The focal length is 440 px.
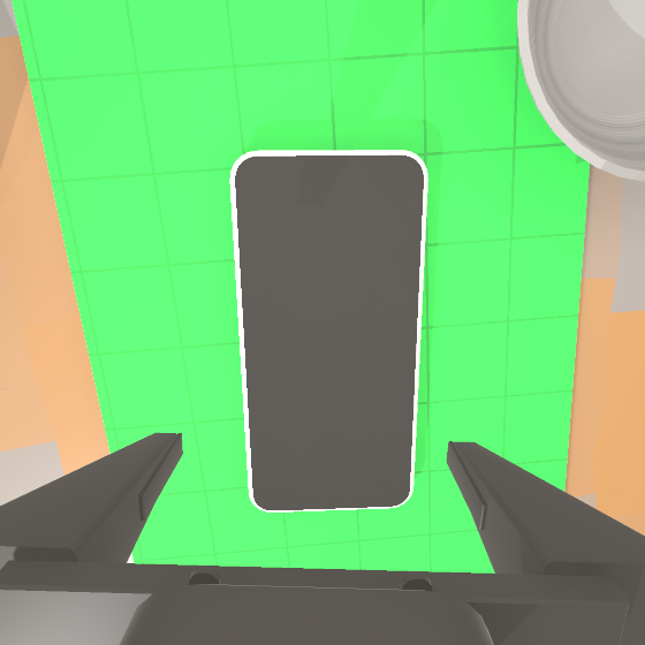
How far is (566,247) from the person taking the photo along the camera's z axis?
174 millimetres

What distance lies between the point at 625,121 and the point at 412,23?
0.277 feet

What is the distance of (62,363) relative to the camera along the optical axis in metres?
0.180

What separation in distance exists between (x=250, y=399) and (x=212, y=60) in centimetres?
12.5

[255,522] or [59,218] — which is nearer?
[59,218]

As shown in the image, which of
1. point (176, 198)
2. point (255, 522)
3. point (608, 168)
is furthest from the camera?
point (255, 522)

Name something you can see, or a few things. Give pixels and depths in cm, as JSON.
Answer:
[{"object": "phone", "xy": [329, 324], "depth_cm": 16.9}]

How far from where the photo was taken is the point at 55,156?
158 millimetres

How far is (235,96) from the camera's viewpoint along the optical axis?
0.155 m

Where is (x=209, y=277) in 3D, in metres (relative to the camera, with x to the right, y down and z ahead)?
(-0.044, -0.018, 0.171)

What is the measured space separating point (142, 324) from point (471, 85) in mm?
154

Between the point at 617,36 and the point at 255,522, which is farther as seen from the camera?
the point at 255,522

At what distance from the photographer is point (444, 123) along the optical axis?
6.32 inches

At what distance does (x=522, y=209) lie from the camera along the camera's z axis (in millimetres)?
169

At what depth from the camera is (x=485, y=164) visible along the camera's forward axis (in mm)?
165

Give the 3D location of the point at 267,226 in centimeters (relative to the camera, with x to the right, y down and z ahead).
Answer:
(-2.0, -3.5, 15.9)

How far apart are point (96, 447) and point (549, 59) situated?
0.233 metres

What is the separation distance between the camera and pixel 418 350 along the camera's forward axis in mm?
174
